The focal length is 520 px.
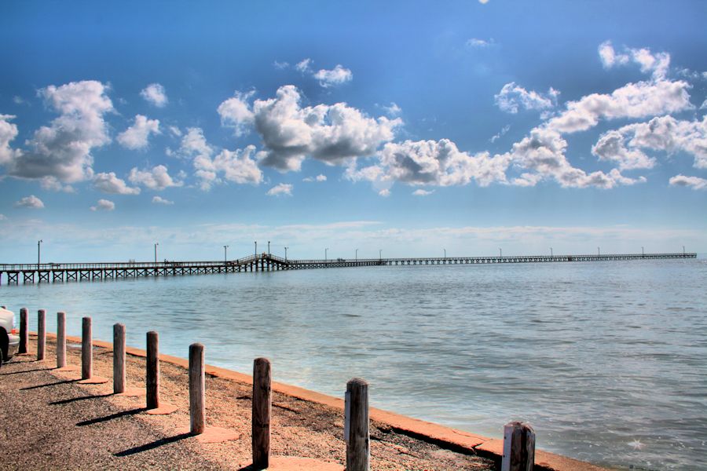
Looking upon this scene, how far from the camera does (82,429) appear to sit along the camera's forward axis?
19.6ft

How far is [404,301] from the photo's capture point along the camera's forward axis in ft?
112

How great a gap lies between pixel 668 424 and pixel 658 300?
2778cm

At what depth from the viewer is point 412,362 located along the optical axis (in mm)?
13406

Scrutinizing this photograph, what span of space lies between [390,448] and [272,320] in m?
19.2

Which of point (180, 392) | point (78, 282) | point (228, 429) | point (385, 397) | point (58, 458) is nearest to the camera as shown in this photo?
point (58, 458)

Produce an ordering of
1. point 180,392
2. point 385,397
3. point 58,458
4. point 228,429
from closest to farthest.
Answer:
point 58,458 < point 228,429 < point 180,392 < point 385,397

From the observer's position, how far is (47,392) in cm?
780

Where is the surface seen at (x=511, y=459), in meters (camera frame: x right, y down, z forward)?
(0.91, 1.30, 3.00)

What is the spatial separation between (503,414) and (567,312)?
19.1 m

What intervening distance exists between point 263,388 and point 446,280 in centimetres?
6533

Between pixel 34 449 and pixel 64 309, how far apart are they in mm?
28884

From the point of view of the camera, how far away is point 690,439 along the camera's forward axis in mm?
7383

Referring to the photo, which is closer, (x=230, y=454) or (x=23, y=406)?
(x=230, y=454)

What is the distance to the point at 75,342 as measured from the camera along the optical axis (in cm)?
1472

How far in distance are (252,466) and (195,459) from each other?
59 centimetres

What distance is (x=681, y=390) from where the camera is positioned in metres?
10.3

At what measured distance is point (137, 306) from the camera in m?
32.8

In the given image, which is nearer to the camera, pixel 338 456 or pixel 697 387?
pixel 338 456

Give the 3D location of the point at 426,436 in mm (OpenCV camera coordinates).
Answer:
(880, 2405, 6219)

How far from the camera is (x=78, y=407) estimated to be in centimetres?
694

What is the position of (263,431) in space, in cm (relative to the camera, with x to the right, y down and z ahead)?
(-85, 185, 489)

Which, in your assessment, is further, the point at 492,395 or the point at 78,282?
the point at 78,282
